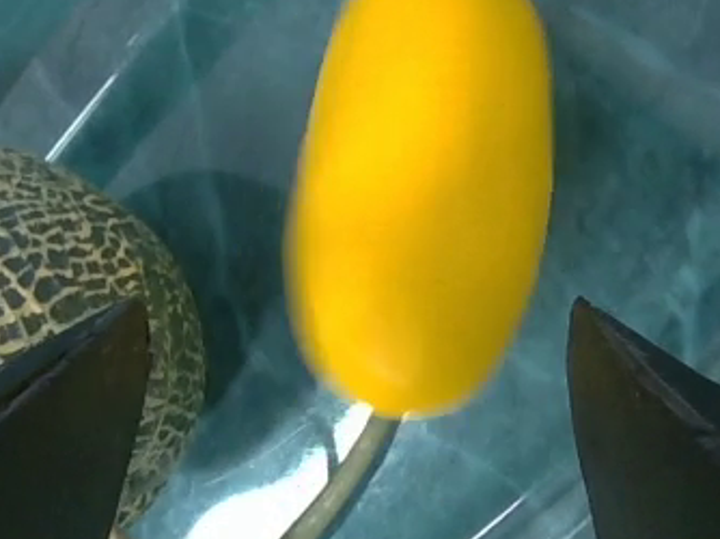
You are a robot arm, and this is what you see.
**Question:** From where this photo was taken, how far away is the spot at 419,382 (cm)? Number only.
**Answer:** 19.0

**Question:** Which of the spot at 598,382 or the spot at 587,537 is the shorter distance from the camera?
**Answer:** spot at 598,382

**Question:** I want to know how far the spot at 326,9 is from the camera. Report lengths in cm. Number only.
**Answer:** 25.4

**Question:** Report the point-to-point distance between the spot at 608,171 and the spot at 686,395. Report lengths in cm. Number only.
**Answer:** 13.9

**Question:** Which is further into the scene, the spot at 89,272 or the spot at 686,395?
**Answer:** spot at 89,272

